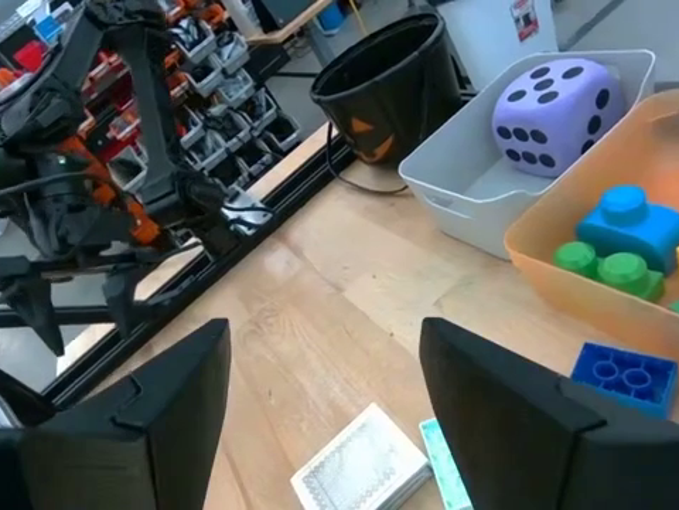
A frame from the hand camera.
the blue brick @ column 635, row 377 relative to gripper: 21 cm to the right; 11 cm down; 14 cm forward
